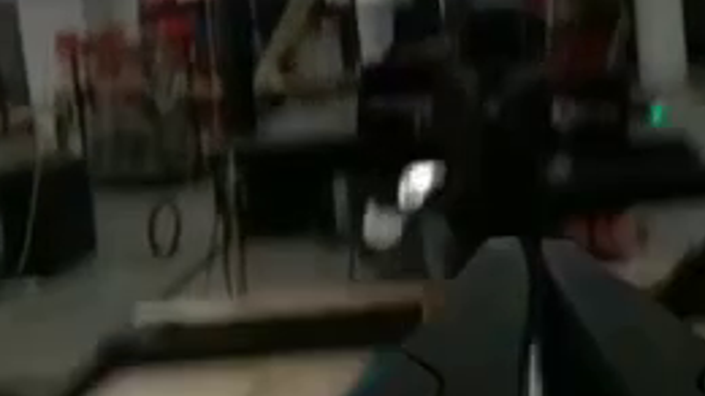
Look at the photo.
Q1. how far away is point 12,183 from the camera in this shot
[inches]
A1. 154.9 in

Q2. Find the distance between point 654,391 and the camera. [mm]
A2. 67 mm

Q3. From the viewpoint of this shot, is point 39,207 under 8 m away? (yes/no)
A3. yes

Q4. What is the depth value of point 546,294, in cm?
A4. 9.1 cm

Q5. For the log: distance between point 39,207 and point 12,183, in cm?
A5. 15.1 cm

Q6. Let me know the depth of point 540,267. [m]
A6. 0.098 m

